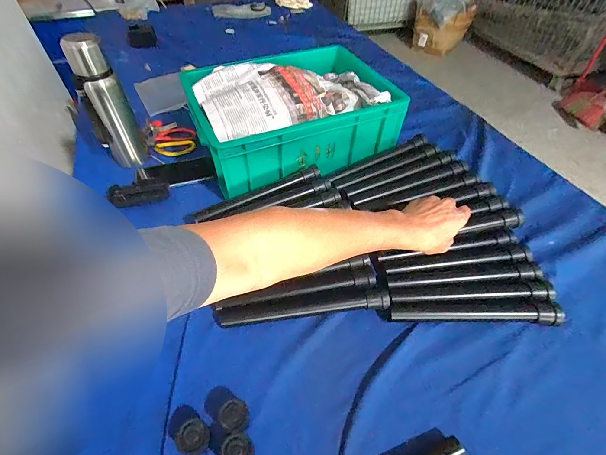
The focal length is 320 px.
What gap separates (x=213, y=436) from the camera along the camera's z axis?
35.8 centimetres

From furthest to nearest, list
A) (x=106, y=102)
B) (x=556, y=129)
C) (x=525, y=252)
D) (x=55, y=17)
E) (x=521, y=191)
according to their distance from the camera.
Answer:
1. (x=556, y=129)
2. (x=55, y=17)
3. (x=521, y=191)
4. (x=106, y=102)
5. (x=525, y=252)

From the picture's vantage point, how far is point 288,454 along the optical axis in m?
0.376

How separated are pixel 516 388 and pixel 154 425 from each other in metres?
0.461

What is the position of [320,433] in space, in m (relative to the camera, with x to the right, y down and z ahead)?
(0.021, 0.250, 0.386)

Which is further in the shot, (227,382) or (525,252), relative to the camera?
(525,252)

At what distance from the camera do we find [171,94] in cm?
89.0

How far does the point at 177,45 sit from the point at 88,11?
1.635 ft

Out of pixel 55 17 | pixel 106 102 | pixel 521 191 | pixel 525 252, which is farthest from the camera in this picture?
pixel 55 17

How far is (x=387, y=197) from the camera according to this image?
0.590 meters

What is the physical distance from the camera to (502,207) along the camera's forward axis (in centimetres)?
55.6

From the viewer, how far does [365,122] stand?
0.617m

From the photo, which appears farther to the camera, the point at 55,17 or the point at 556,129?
the point at 556,129

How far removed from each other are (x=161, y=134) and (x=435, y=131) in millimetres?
676

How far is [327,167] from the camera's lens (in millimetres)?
657

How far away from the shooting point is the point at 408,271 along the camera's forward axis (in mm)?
513

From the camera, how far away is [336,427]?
0.388 m

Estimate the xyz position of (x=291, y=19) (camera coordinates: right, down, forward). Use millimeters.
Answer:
(-49, -881, 1348)

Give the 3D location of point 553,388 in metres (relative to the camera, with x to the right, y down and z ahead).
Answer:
(0.329, 0.212, 0.417)

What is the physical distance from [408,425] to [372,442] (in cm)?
5.0

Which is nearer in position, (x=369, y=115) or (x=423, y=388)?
(x=423, y=388)

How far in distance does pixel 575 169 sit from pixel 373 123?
1980 millimetres

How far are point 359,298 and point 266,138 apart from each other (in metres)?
0.306
